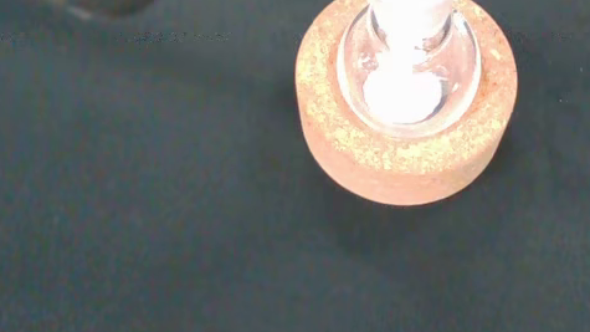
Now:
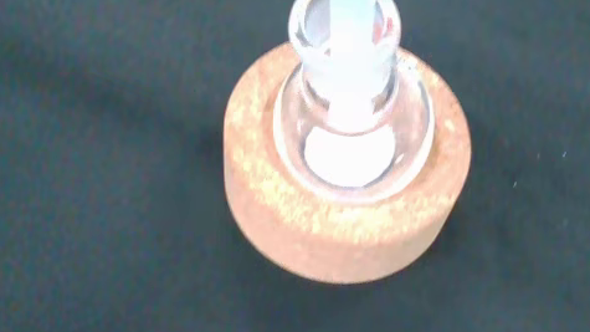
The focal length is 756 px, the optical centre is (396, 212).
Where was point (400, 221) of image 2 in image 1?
[460, 149]
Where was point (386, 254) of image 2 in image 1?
[448, 180]
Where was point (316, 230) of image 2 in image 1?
[387, 167]
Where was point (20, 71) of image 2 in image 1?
[111, 47]
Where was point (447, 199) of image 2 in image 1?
[499, 124]
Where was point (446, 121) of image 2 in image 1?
[492, 50]
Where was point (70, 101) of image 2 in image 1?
[158, 70]
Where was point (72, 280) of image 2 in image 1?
[187, 227]
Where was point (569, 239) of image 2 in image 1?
out of view
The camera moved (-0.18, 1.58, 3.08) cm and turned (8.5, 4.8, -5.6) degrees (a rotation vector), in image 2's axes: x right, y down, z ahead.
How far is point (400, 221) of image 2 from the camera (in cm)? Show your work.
Same point in image 1: (460, 149)
Lens distortion: small
Corrected for the turn = (460, 149) rotated by (-8.5, -4.8, 5.6) degrees = (397, 265)
Disparity in y = 265 − 221 = 44 px
Pixels from centre = 265 − 212 = 53 px
Depth = (focal length × move down − pixels from centre × move ahead) ÷ disparity = (756 × 1.58 − 53 × 3.08) ÷ 44 = (1194.48 − 163.24) ÷ 44 = 1031.24 ÷ 44 = 23.4 cm
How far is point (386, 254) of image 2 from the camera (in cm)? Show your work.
Same point in image 1: (448, 180)
Lens distortion: small
Corrected for the turn = (448, 180) rotated by (-8.5, -4.8, 5.6) degrees = (382, 294)
Disparity in y = 294 − 254 = 40 px
Pixels from centre = 294 − 212 = 82 px
Depth = (focal length × move down − pixels from centre × move ahead) ÷ disparity = (756 × 1.58 − 82 × 3.08) ÷ 40 = (1194.48 − 252.56) ÷ 40 = 941.92 ÷ 40 = 23.5 cm
